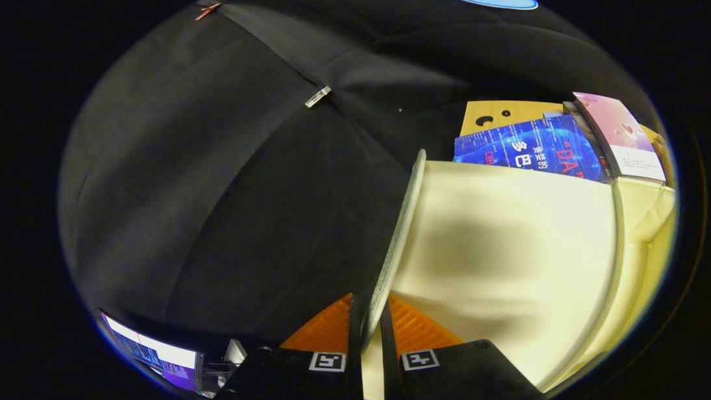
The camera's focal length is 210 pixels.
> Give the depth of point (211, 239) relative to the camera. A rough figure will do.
The camera is 17 inches from point (211, 239).
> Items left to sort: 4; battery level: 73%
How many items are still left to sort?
There are 4 items left to sort.
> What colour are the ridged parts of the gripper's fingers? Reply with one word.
Orange
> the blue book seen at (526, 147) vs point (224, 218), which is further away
Point (224, 218), I'd say.
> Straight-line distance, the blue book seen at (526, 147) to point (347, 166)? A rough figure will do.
Around 21 inches, point to point.
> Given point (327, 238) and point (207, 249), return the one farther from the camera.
Point (327, 238), I'd say.
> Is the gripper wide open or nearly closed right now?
Nearly closed
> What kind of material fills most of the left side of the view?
Black fabric
